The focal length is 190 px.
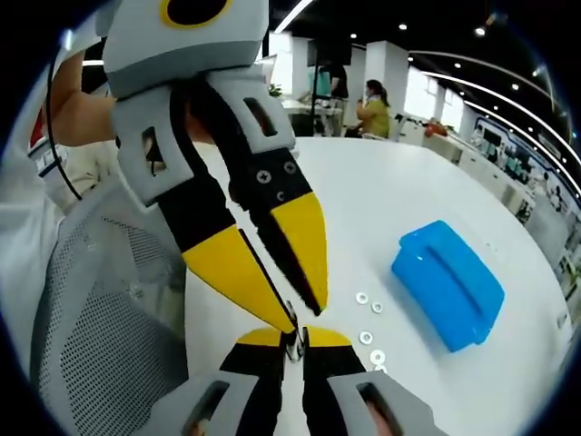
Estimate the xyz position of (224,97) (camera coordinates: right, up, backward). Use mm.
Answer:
(-29, 57, -63)

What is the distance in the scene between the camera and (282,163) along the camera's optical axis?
2.87 inches

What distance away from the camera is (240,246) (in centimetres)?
6.7

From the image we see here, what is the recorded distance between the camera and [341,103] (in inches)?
72.34

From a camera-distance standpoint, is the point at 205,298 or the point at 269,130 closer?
the point at 269,130

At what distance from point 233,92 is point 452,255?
0.33 meters

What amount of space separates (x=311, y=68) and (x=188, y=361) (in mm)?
2192

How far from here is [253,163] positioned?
6.8cm

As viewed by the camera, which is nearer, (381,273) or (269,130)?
(269,130)

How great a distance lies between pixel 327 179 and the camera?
0.42 m

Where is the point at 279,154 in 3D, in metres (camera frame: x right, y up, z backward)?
(-0.005, 0.031, -0.072)

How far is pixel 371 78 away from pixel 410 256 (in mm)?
4205

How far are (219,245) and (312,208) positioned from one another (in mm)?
39

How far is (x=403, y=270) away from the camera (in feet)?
0.69

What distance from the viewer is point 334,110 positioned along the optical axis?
184.2cm

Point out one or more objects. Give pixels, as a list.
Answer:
- tweezers [290, 343]

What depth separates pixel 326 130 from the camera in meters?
2.02

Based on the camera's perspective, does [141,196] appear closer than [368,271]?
Yes
